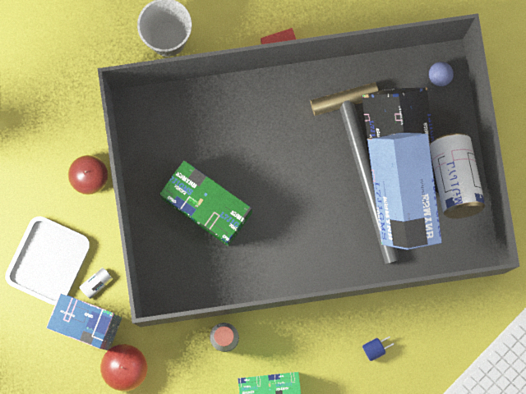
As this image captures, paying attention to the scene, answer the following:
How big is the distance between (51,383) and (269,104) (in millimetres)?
578

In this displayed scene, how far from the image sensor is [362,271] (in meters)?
2.835

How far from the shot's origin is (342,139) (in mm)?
2860

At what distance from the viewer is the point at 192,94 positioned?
9.408ft

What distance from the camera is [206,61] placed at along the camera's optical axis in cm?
274.4

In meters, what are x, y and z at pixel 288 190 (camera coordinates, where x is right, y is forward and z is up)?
(0.042, 2.850, 0.010)

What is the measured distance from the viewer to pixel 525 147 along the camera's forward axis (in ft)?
9.387

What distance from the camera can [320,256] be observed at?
9.311 ft

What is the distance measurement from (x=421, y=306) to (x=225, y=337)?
337mm

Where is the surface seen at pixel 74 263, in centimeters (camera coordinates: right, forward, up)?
(-30.8, 283.7, -10.8)

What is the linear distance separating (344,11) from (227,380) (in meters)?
0.639

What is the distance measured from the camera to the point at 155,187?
2.851 meters

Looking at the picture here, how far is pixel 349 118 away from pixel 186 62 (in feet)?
0.960

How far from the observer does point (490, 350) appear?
9.220 ft
